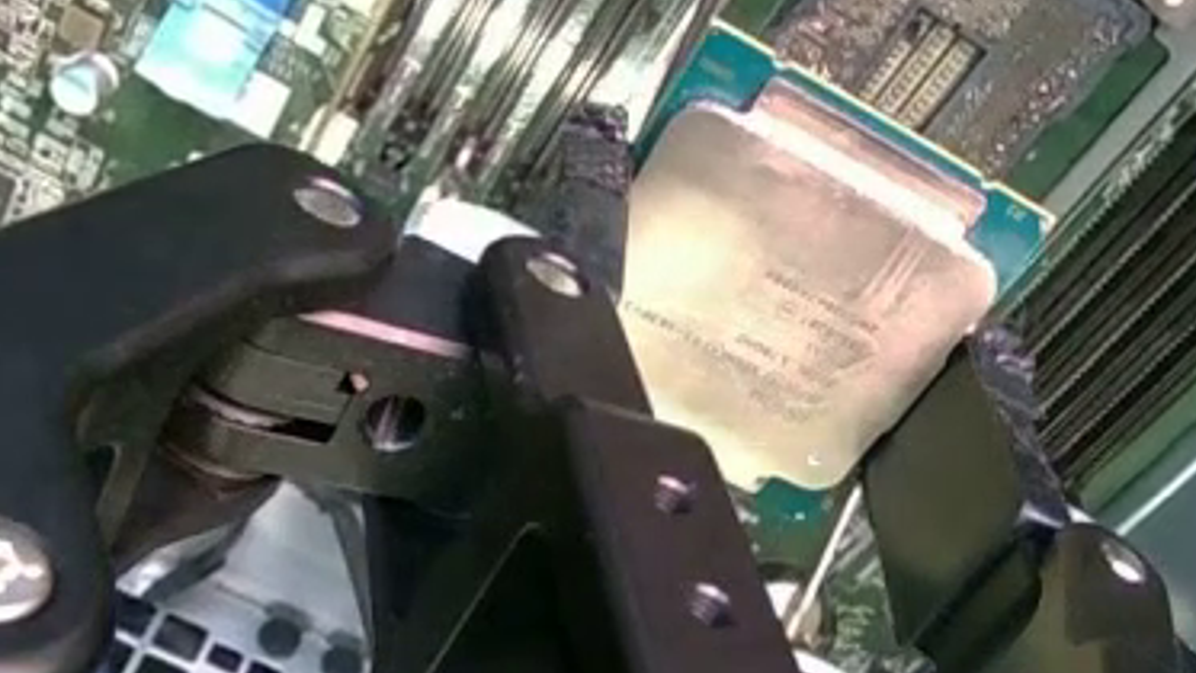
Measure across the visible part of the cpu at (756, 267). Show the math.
Physical size ≈ 4.2 cm
Endpoints: (627, 192), (934, 372)
Apparent size = √((934 − 627)² + (372 − 192)²) = 356 px
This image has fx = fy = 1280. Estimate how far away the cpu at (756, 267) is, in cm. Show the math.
Distance from the camera = focal length × physical size / apparent size = 1280 × 4.2 / 356 = 15.1 cm
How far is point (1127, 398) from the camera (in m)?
0.246
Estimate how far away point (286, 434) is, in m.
0.102
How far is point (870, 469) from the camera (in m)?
0.158
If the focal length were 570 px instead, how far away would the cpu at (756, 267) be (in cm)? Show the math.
Distance from the camera = focal length × physical size / apparent size = 570 × 4.2 / 356 = 6.7 cm
